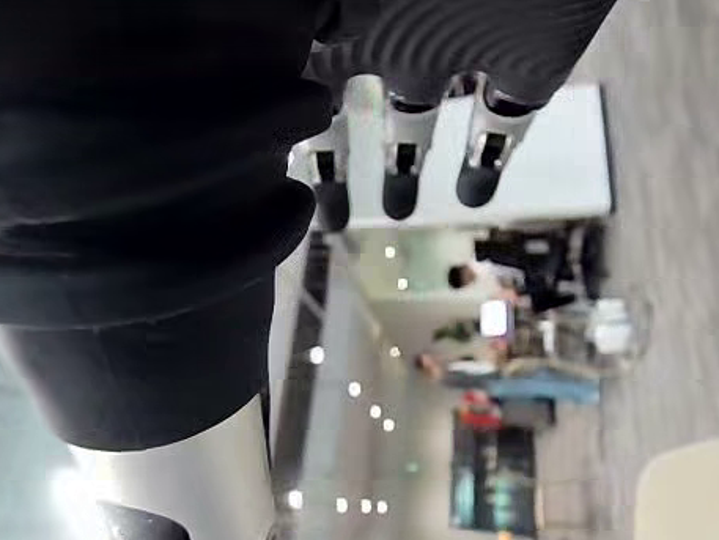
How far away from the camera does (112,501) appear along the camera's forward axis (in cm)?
6.9

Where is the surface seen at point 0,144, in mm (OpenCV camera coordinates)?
(-31, -11, 43)

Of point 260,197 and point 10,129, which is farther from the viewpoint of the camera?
point 260,197

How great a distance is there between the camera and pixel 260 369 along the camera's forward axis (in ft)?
0.25

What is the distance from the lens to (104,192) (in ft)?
0.16

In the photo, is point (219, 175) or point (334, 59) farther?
point (334, 59)

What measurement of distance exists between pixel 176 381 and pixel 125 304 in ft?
0.05

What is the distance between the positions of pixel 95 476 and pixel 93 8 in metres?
0.06

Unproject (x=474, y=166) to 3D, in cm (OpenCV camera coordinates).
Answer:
(4.0, -3.6, 16.3)

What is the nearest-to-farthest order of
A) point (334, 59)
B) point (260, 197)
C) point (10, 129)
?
point (10, 129) → point (260, 197) → point (334, 59)

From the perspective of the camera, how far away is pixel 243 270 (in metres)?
0.06

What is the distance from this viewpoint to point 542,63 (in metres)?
0.09

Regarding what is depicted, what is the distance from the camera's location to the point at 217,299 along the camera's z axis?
0.06 meters

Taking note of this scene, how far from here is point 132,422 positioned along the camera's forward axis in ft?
0.21

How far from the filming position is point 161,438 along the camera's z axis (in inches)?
2.64

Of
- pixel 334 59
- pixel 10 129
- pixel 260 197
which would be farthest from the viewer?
pixel 334 59

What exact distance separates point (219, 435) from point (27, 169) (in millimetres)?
45

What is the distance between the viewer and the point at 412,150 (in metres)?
0.14

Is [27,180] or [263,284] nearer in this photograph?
[27,180]

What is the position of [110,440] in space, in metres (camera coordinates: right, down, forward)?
(-0.032, 0.022, 0.063)

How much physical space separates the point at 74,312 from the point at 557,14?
0.09 metres
